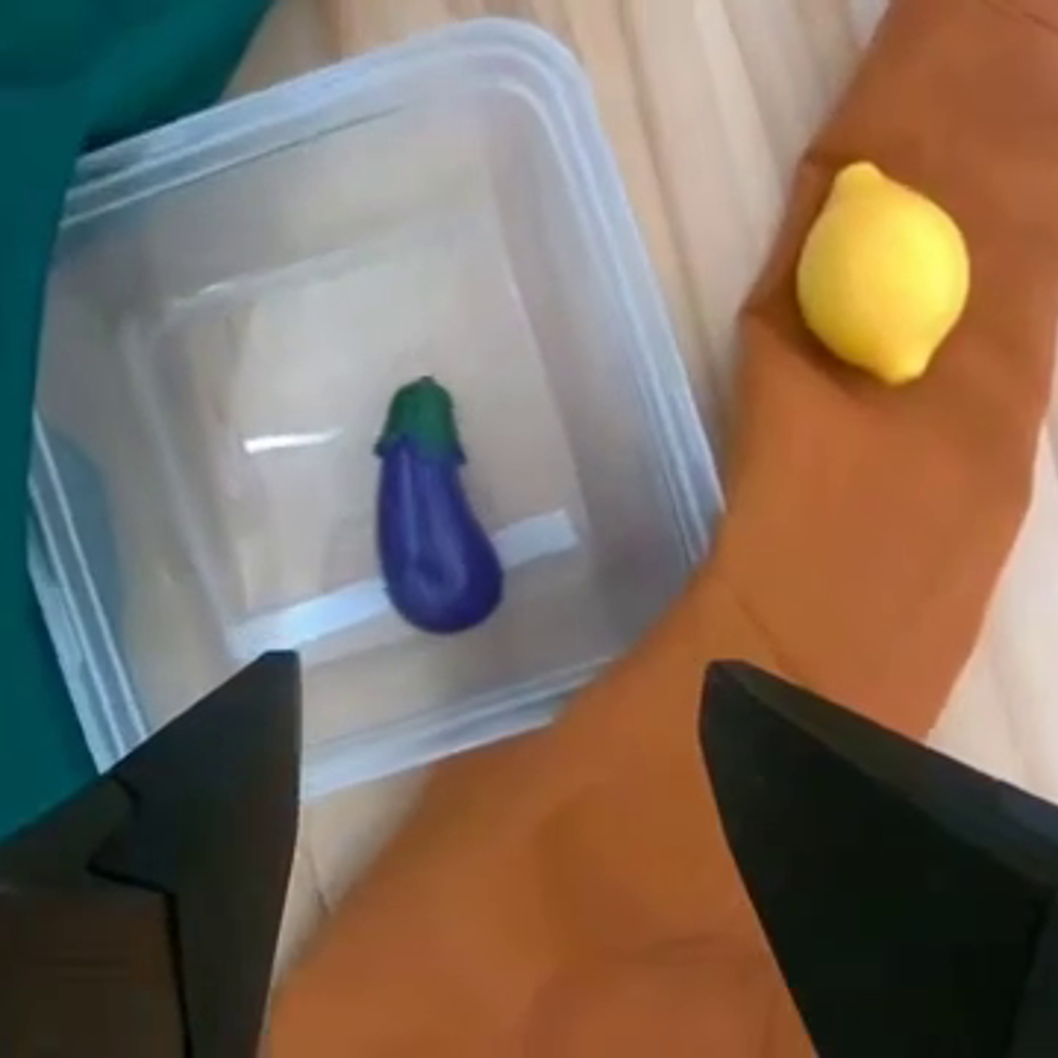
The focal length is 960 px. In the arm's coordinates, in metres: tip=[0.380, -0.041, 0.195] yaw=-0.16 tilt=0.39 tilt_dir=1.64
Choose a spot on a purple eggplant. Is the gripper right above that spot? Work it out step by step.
Purple eggplant: pixel (442, 568)
Spot straight below the gripper: (494, 615)
Gap right in the image ≈ -0.015 m
Gap up in the image ≈ 0.014 m
Image right, in the arm's axes = (cos(yaw), sin(yaw)) = (cos(-0.16), sin(-0.16)) = (0.987, -0.159)
Image up, in the arm's axes = (-sin(yaw), cos(yaw)) = (0.159, 0.987)
Move = gap right × image right + gap up × image up = -0.015 × (0.987, -0.159) + 0.014 × (0.159, 0.987) = (-0.013, 0.016) m
Goal = tip + move = (0.380, -0.041) + (-0.013, 0.016) = (0.367, -0.025) m
Length of the move = √((-0.013)² + 0.016²) = 0.021 m
Lined up (within 0.02 m)? 0.021 ≥ 0.02, so no
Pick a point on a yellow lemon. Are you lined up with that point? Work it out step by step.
Yellow lemon: pixel (886, 248)
Spot straight below the gripper: (494, 615)
Gap right in the image ≈ 0.107 m
Gap up in the image ≈ 0.102 m
Image right, in the arm's axes = (cos(yaw), sin(yaw)) = (cos(-0.16), sin(-0.16)) = (0.987, -0.159)
Image up, in the arm's axes = (-sin(yaw), cos(yaw)) = (0.159, 0.987)
Move = gap right × image right + gap up × image up = 0.107 × (0.987, -0.159) + 0.102 × (0.159, 0.987) = (0.122, 0.084) m
Goal = tip + move = (0.380, -0.041) + (0.122, 0.084) = (0.502, 0.043) m
Length of the move = √(0.122² + 0.084²) = 0.148 m
Lined up (within 0.02 m)? 0.148 ≥ 0.02, so no
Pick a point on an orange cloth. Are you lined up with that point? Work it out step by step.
Orange cloth: pixel (545, 936)
Spot straight below the gripper: (494, 615)
Gap right in the image ≈ 0.015 m
Gap up in the image ≈ -0.092 m
Image right, in the arm's axes = (cos(yaw), sin(yaw)) = (cos(-0.16), sin(-0.16)) = (0.987, -0.159)
Image up, in the arm's axes = (-sin(yaw), cos(yaw)) = (0.159, 0.987)
Move = gap right × image right + gap up × image up = 0.015 × (0.987, -0.159) + (-0.092) × (0.159, 0.987) = (0.000, -0.093) m
Goal = tip + move = (0.380, -0.041) + (0.000, -0.093) = (0.380, -0.134) m
Length of the move = √(0.000² + (-0.093)²) = 0.093 m
Lined up (within 0.02 m)? 0.093 ≥ 0.02, so no
